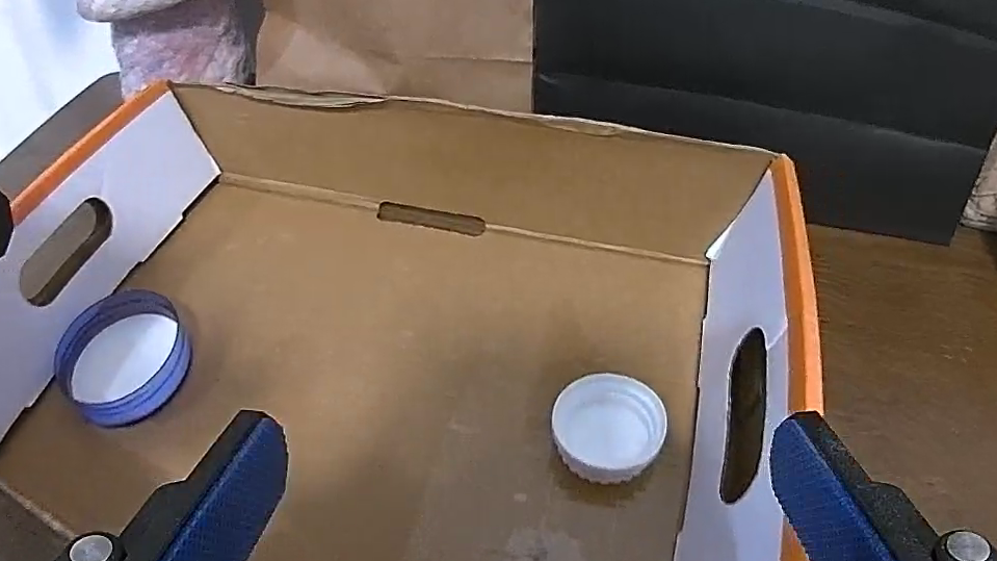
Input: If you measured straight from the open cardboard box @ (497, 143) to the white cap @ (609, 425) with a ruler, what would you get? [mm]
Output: 135 millimetres
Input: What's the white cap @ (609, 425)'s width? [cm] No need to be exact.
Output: 4 centimetres
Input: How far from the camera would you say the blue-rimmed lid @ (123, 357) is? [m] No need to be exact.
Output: 0.24 metres
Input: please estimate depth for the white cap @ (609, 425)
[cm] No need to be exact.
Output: 22 centimetres
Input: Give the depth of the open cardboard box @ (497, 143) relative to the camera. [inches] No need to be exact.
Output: 11 inches
